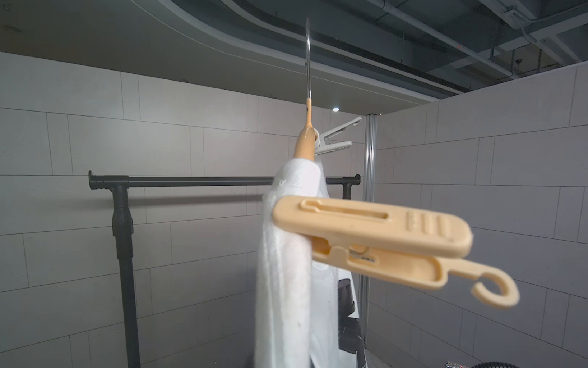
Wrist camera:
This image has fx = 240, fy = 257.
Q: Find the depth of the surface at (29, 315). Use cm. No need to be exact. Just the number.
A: 50
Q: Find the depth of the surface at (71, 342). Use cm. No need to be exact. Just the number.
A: 54
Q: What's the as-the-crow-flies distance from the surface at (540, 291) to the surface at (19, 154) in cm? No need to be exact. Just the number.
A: 131
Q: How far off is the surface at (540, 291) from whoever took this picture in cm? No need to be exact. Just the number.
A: 65
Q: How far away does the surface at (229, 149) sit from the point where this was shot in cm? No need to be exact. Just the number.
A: 75
